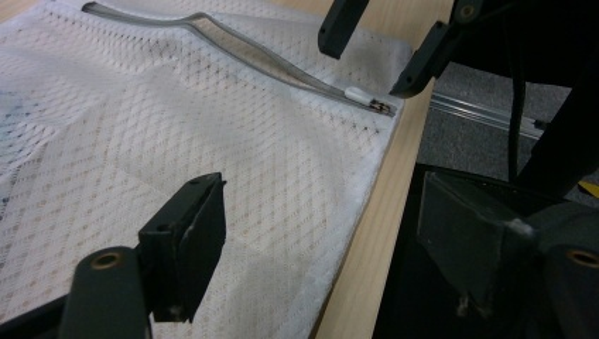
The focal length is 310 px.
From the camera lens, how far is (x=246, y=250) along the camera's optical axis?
0.452 ft

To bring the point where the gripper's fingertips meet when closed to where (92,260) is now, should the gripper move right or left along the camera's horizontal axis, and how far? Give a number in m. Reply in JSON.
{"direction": "left", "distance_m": 0.052}

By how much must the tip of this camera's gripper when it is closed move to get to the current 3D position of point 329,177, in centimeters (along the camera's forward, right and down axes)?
(5.0, 0.6, -0.3)

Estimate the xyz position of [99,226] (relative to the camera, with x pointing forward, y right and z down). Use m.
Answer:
(0.139, -0.091, 0.026)

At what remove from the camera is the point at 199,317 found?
0.121 metres

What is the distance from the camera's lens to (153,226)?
66 mm

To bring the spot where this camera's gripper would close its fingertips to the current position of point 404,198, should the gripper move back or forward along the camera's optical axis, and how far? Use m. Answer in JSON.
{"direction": "forward", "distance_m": 0.049}

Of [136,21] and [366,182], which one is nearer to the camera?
[366,182]

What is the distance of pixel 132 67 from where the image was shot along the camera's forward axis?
0.206 m

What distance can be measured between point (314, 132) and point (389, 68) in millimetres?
86

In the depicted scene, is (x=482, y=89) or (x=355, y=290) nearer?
(x=355, y=290)

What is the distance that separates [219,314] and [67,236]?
0.255 ft

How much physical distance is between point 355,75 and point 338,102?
3.1 cm

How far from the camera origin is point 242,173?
16.1cm

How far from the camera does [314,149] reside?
0.570ft

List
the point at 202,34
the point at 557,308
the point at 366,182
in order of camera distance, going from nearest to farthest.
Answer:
the point at 557,308 → the point at 366,182 → the point at 202,34

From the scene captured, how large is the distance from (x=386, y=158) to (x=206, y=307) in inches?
4.68

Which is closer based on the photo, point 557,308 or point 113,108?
point 557,308

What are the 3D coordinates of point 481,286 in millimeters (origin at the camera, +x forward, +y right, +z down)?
(70, 42, 27)

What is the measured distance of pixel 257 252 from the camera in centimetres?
13.8

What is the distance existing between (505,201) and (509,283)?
0.971 feet

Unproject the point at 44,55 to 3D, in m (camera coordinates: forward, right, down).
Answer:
(0.208, -0.174, -0.078)

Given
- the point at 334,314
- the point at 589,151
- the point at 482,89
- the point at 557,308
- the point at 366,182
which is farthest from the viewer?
the point at 482,89

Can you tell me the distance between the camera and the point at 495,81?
1.234 m

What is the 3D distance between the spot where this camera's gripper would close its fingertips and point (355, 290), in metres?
0.051

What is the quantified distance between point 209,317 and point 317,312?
43 mm

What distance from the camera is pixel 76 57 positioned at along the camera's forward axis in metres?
0.209
